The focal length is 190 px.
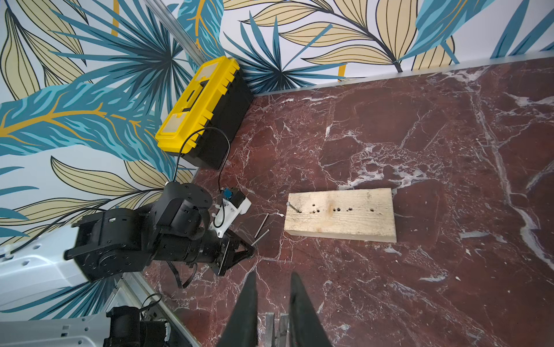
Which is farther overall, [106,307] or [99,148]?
[106,307]

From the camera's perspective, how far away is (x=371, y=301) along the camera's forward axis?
31.8cm

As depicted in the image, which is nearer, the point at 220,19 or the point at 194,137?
the point at 194,137

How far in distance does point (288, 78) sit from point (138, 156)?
0.575m

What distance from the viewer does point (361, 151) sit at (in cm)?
45.0

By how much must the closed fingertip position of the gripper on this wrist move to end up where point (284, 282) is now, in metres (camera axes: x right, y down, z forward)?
(0.024, 0.162, 0.303)

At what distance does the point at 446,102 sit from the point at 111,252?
2.089ft

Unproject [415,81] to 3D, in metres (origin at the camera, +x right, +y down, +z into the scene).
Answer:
(0.344, -0.199, 0.466)

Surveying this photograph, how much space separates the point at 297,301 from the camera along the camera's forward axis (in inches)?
2.79

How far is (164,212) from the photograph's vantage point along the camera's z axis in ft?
0.904

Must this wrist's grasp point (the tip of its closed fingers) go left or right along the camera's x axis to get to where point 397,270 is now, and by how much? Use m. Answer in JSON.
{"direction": "right", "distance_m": 0.206}

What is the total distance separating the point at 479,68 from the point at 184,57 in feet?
2.841

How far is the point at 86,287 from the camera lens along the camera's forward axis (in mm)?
605

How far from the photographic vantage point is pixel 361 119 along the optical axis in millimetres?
490

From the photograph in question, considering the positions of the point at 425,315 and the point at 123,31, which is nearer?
the point at 425,315

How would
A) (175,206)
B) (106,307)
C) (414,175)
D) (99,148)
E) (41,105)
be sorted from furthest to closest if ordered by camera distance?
(106,307), (99,148), (41,105), (414,175), (175,206)

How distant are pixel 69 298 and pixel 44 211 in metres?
0.260

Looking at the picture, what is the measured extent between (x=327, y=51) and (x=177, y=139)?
49.2cm

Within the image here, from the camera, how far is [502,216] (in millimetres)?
290

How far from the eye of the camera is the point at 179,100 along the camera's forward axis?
677 millimetres

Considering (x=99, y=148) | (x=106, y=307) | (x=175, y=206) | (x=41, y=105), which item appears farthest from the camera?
(x=106, y=307)

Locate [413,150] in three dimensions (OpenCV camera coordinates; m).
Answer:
(0.288, -0.039, 0.396)

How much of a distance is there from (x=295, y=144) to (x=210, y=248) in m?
0.341

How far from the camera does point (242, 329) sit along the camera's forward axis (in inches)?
2.35

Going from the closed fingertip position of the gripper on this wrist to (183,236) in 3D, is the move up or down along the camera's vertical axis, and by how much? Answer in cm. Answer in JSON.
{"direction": "down", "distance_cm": 4.3}

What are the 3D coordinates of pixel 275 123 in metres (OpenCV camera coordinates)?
(0.012, -0.148, 0.650)

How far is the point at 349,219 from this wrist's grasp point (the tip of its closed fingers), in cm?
29.8
